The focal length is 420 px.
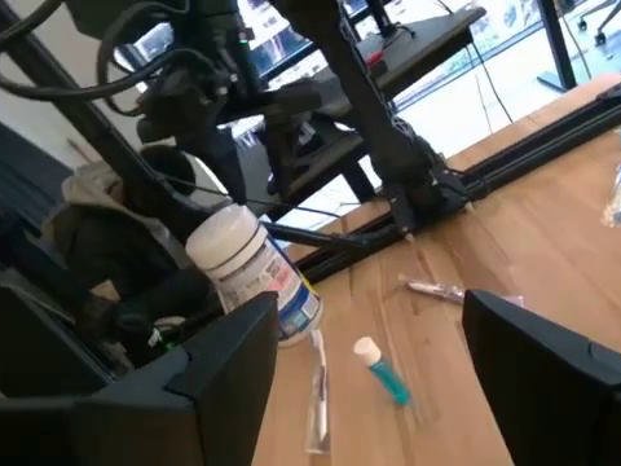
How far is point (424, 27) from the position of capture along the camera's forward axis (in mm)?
1132

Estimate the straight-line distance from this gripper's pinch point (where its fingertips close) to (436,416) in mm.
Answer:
379

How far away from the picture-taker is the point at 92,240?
1.246 metres

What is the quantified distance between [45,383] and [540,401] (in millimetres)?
3092

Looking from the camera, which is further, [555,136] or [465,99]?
[465,99]

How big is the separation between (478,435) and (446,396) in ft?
0.180

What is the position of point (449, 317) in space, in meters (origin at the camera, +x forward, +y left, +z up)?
(0.515, -0.175, -0.106)

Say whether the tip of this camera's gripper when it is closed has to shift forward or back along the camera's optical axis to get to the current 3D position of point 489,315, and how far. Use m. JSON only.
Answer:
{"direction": "back", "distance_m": 0.020}

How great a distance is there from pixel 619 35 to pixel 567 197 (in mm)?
2856

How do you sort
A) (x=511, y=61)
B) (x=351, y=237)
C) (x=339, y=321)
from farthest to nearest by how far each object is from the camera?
1. (x=511, y=61)
2. (x=351, y=237)
3. (x=339, y=321)

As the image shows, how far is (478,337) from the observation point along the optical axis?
9.5 centimetres

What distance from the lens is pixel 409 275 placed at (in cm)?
62.2

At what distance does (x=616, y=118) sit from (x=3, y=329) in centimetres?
294.1

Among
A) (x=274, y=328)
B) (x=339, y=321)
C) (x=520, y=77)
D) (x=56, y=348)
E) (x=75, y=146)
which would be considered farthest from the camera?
(x=75, y=146)

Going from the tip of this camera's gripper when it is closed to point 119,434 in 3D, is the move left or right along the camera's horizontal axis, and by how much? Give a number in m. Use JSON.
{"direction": "left", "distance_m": 0.037}

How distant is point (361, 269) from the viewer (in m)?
0.701

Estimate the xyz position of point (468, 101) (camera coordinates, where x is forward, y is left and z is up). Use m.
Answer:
(3.030, -1.177, 0.974)

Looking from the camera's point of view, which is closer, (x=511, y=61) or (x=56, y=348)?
(x=56, y=348)

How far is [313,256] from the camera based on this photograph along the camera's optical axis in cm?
78.3

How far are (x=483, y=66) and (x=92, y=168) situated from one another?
10.069 feet

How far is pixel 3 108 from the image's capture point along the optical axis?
3.035 metres

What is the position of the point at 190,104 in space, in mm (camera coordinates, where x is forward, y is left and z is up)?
(329, 92, 99)

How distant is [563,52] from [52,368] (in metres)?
3.458

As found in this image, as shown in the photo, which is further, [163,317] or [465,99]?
[465,99]

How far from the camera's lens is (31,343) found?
98.10 inches

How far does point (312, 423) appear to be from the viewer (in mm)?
507

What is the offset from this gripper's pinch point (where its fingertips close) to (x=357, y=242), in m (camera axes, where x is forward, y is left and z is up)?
(0.610, -0.064, 0.002)
